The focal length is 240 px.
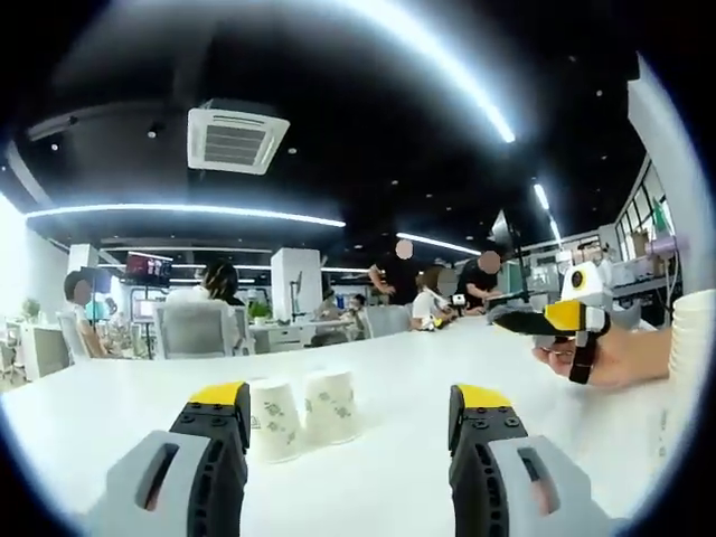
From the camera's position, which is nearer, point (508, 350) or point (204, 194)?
point (508, 350)

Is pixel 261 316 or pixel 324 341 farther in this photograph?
pixel 324 341

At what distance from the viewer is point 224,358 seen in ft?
2.366

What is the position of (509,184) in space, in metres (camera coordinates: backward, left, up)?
(-3.036, -2.544, 1.587)

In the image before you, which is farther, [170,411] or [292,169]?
[292,169]

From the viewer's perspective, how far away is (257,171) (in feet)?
7.685

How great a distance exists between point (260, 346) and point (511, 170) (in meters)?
4.197

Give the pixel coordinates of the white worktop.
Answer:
[112,403]

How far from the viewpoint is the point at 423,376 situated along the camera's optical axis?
448 mm

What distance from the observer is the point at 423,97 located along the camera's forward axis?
5.446ft

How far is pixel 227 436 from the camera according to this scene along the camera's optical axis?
5.6 centimetres

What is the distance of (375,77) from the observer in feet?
4.743

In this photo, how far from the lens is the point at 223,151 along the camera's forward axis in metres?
1.854

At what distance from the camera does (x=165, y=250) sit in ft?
14.329

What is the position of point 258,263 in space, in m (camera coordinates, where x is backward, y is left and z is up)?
(-6.164, 2.629, 0.479)

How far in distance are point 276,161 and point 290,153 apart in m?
0.218

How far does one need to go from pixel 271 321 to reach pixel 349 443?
9.805 feet

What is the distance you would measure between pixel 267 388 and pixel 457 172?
352.5 centimetres
